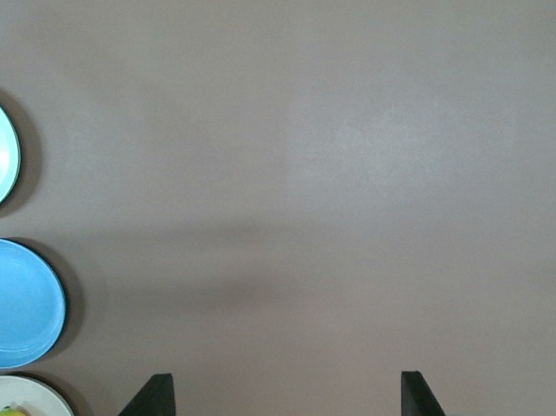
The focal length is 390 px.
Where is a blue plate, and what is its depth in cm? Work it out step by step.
Location: (28, 290)
Edge pixels: (29, 250), (29, 362)
Span in pixels = 362 - 250 = 112 px
Actual span ~ 17.0 cm
Depth = focal length * actual span / span in pixels = 390 * 17.0 / 112 = 59.2 cm
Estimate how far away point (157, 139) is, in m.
0.551
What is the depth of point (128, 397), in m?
0.606
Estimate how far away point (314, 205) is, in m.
0.565
